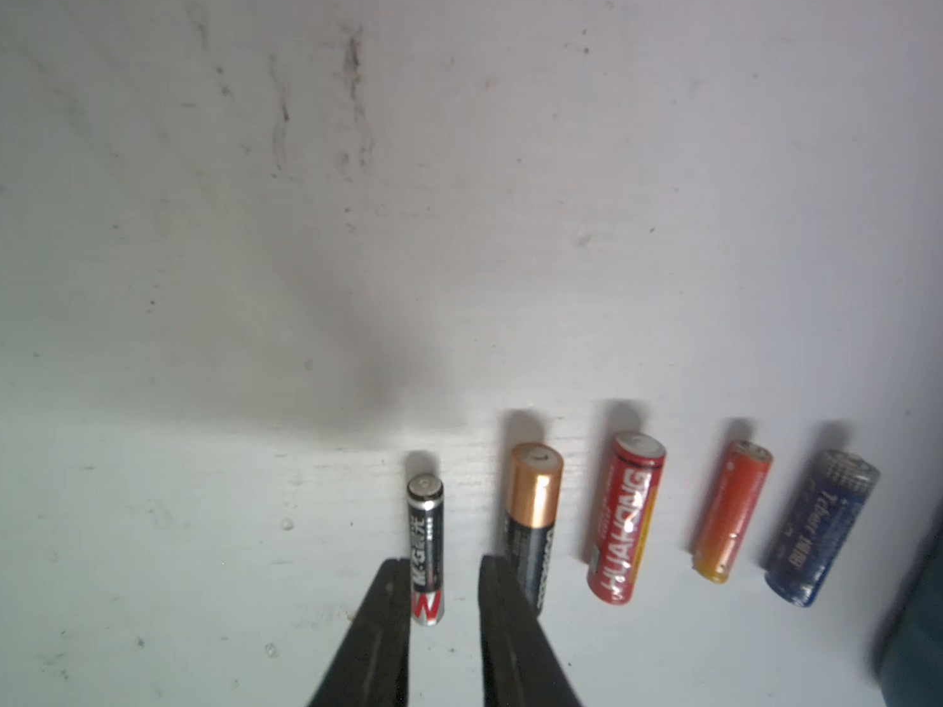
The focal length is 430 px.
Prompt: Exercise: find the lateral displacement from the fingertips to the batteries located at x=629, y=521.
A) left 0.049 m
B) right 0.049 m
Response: B)

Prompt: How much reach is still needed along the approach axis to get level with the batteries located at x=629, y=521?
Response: 0.021 m

